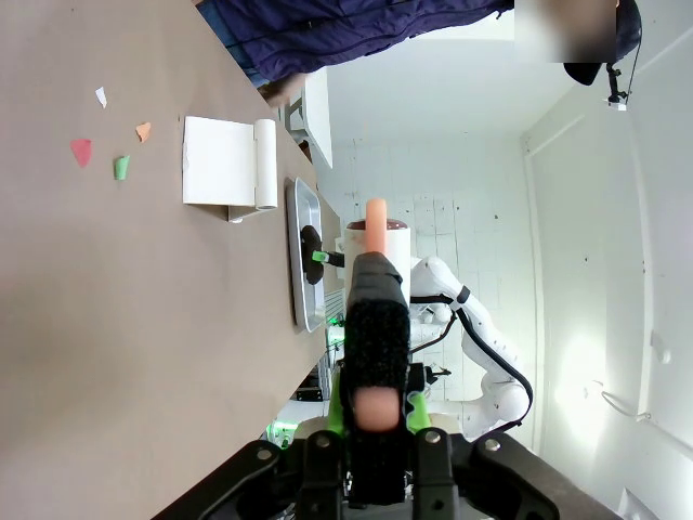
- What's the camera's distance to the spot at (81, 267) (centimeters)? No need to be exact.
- The spot at (81, 267) sits about 24 centimeters away.
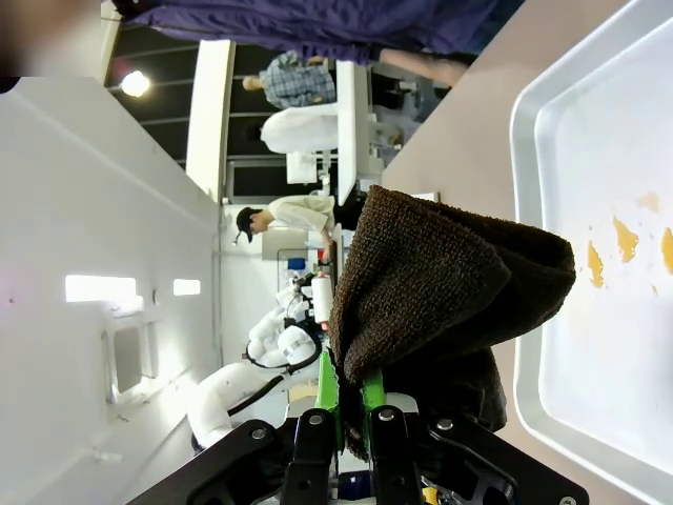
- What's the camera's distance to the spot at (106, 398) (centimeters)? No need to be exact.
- The spot at (106, 398) sits about 240 centimeters away.
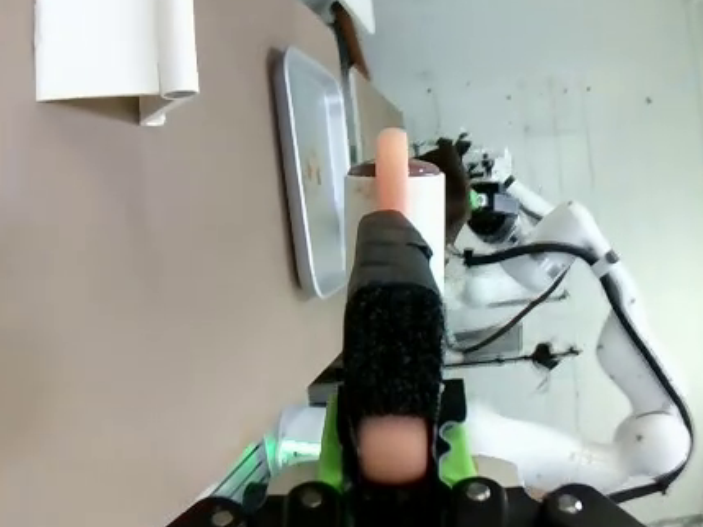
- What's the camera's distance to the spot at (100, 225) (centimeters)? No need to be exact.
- The spot at (100, 225) sits about 41 centimeters away.
